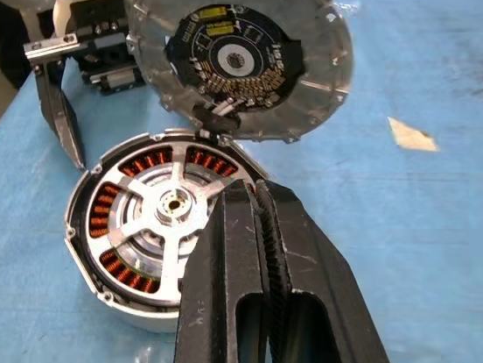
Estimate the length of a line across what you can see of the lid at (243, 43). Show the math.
Physical size ≈ 8.6 cm
Opposite edges: (128, 40), (351, 47)
Apparent size = √((351 − 128)² + (47 − 40)²) = 223 px
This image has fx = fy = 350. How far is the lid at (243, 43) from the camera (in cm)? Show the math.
Distance from the camera = focal length × physical size / apparent size = 350 × 8.6 / 223 = 13.5 cm
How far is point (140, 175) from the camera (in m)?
0.163
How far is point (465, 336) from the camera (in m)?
0.148
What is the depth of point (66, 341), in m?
0.140
